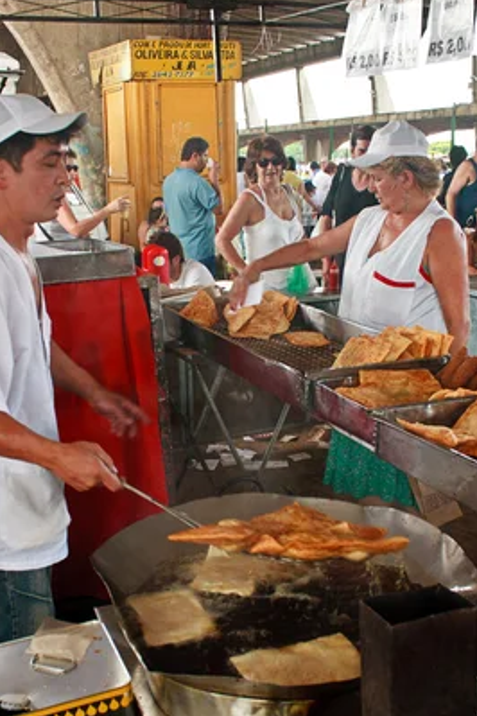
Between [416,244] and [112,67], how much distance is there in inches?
374

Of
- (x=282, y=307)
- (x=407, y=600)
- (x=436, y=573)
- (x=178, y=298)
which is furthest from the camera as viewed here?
(x=178, y=298)

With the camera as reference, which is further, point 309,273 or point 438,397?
point 309,273

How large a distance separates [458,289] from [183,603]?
7.26ft

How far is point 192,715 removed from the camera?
5.86ft

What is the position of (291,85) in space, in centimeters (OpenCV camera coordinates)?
(155, -799, 2657)

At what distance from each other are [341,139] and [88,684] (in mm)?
22688

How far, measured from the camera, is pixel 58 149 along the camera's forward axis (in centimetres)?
263

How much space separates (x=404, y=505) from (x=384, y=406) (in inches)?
38.8

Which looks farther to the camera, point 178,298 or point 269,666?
point 178,298

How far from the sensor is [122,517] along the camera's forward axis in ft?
14.4

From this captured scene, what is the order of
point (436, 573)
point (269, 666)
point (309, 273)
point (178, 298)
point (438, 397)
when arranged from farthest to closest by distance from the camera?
point (309, 273) > point (178, 298) > point (438, 397) > point (436, 573) > point (269, 666)

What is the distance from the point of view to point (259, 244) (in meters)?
6.83

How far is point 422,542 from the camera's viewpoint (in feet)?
7.74

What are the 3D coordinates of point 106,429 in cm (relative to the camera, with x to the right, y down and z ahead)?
(-65, 36, 433)

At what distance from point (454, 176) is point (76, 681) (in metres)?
8.56

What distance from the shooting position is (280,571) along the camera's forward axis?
2287mm

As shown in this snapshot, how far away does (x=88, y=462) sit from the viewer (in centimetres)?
232

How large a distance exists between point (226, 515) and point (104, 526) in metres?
1.85

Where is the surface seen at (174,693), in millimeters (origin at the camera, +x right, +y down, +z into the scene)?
(-134, 705, 1795)

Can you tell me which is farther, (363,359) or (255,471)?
(255,471)

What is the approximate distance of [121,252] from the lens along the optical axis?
4.38m

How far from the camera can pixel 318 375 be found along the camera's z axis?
3.36m
